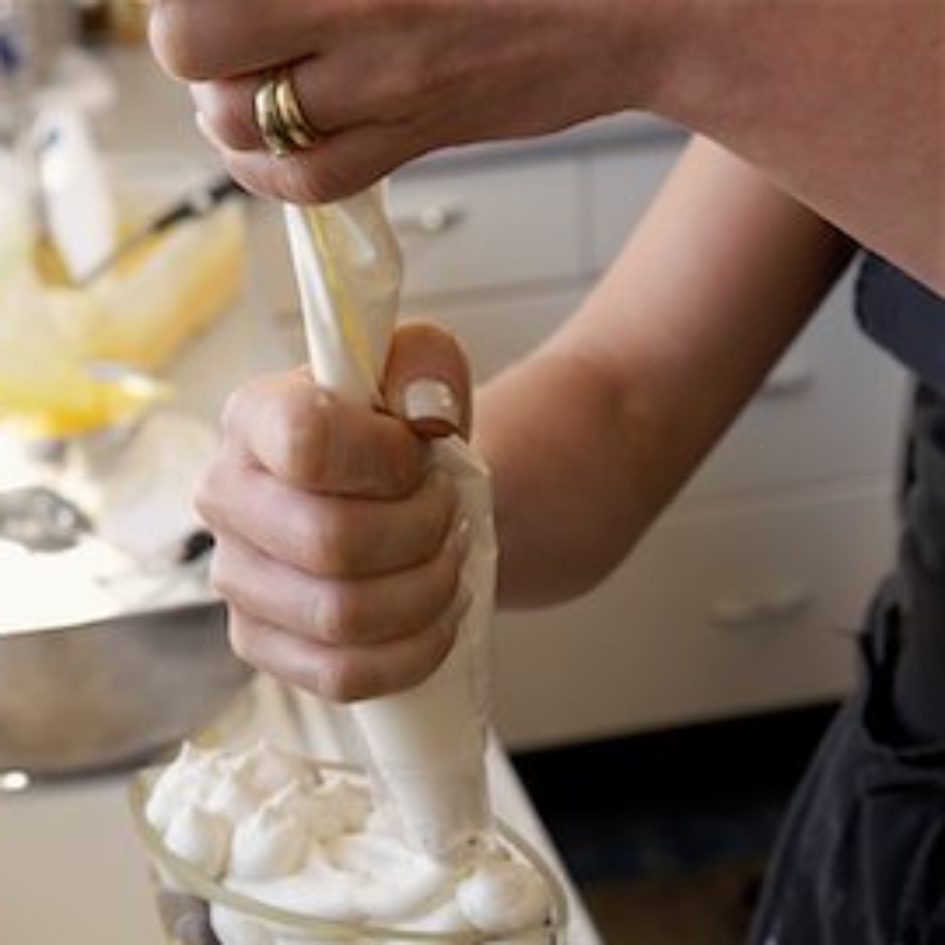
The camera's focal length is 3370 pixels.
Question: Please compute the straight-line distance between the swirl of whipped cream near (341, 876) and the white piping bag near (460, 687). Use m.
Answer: approximately 0.07 m

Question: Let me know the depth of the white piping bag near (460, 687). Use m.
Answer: approximately 1.12 m

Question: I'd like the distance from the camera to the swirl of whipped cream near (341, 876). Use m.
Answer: approximately 1.11 m

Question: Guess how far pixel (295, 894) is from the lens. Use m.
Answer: approximately 1.11 m

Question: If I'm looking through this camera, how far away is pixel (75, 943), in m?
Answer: approximately 1.57 m

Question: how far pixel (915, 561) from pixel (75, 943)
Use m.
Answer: approximately 0.42 m

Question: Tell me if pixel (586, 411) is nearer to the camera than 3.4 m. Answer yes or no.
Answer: yes

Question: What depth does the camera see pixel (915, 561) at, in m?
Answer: approximately 1.50 m

